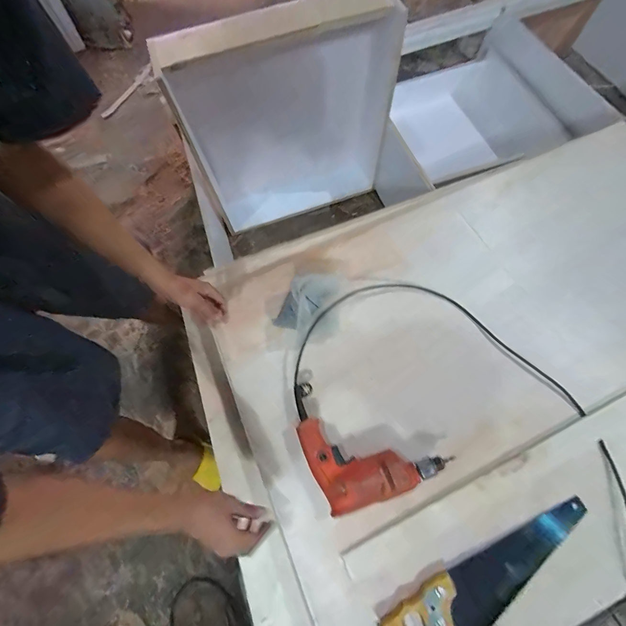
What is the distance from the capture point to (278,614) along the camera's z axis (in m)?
0.54

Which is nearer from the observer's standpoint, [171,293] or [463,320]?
[171,293]

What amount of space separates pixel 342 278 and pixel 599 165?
2.438 feet

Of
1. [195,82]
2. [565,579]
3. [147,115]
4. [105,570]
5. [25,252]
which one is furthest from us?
[147,115]

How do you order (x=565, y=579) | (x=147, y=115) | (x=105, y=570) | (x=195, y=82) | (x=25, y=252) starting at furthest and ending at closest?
1. (x=147, y=115)
2. (x=195, y=82)
3. (x=105, y=570)
4. (x=565, y=579)
5. (x=25, y=252)

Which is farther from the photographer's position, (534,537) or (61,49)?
(61,49)

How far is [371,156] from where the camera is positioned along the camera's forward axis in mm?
1209

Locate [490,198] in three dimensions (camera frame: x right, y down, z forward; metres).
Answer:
(0.594, -0.382, 1.018)

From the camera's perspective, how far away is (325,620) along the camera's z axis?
19.67 inches

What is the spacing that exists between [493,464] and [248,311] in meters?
0.58

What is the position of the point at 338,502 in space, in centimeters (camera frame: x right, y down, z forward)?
(4.4, 32.3, 51.8)

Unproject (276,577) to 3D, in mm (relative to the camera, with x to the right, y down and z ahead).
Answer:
(-67, 490, 562)

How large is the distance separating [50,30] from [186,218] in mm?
1371

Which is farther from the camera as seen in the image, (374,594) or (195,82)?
(195,82)

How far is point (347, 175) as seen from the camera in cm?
132.7

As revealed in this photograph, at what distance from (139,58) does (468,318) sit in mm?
2283

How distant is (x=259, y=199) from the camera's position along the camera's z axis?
156.5 cm

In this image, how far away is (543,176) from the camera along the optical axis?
0.88 meters

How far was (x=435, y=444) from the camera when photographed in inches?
22.84

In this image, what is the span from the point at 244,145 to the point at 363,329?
4.200 ft

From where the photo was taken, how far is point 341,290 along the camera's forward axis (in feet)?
2.22

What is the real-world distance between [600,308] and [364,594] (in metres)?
1.07

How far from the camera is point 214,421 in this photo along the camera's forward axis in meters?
0.67
